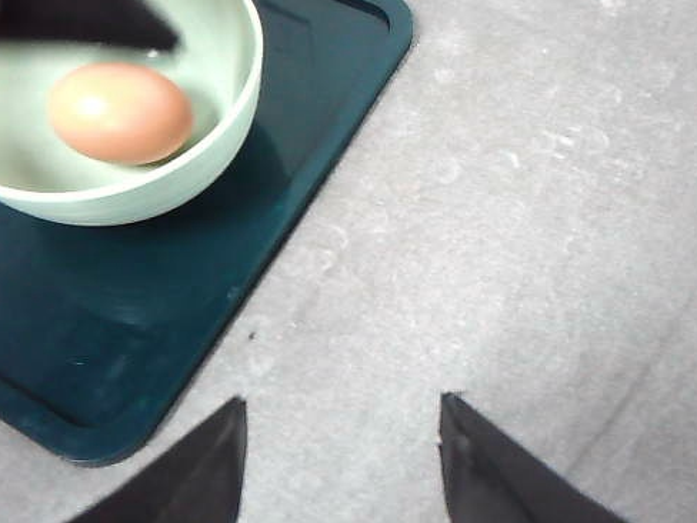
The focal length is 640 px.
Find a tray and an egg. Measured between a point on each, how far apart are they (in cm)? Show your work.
Tray: pixel (73, 330), depth ≈ 26.4 cm
Egg: pixel (114, 112), depth ≈ 26.0 cm
Difference in the image plane ≈ 9.0 cm
Depth difference = 26.4 - 26.0 = 0.4 cm
Distance = √(difference in the image plane² + depth difference²) = √(9.0² + 0.4²) = 9.0 cm
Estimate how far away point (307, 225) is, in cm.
28.7
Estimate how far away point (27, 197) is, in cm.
22.2
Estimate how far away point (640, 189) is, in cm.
29.1
